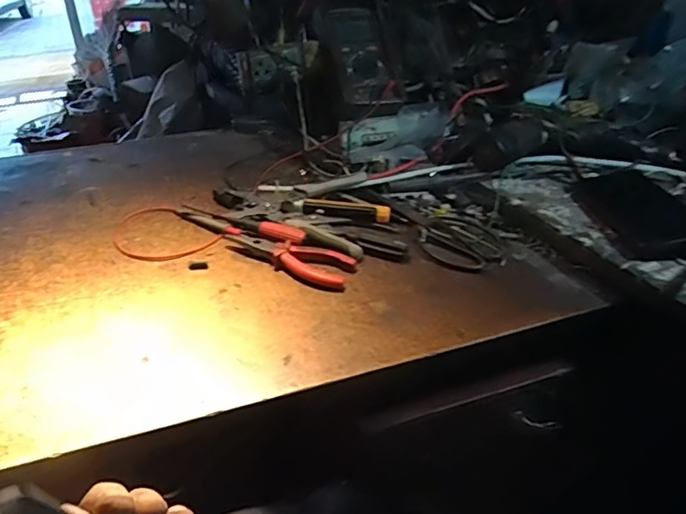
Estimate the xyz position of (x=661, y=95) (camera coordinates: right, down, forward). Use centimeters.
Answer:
(45.1, -23.0, 78.7)

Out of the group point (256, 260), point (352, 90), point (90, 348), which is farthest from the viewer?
point (352, 90)

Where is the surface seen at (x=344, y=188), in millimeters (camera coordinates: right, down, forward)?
(2, -88, 673)

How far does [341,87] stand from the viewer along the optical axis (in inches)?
31.24

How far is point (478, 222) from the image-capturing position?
2.146 feet

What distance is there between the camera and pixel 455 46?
3.031 feet

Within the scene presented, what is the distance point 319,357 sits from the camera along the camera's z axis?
45.3cm

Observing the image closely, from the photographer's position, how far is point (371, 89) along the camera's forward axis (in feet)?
2.681

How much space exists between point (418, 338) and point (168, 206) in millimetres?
365

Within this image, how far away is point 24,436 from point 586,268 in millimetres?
536

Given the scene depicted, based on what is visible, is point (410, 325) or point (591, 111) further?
point (591, 111)

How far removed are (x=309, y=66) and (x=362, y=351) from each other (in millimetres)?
534

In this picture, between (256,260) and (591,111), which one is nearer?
(256,260)

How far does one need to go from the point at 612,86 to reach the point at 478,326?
0.544m

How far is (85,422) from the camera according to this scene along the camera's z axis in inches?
14.81

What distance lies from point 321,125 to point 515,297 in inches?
18.27

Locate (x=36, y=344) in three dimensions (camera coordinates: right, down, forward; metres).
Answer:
(-0.269, 0.077, 0.440)

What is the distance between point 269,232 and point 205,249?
0.244ft

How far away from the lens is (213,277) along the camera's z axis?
541mm

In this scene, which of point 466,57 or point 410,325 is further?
point 466,57

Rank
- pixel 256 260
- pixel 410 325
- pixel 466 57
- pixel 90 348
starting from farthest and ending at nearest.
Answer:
pixel 466 57 > pixel 256 260 > pixel 410 325 > pixel 90 348

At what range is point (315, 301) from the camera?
0.513 meters

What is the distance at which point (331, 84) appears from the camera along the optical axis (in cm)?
80.2
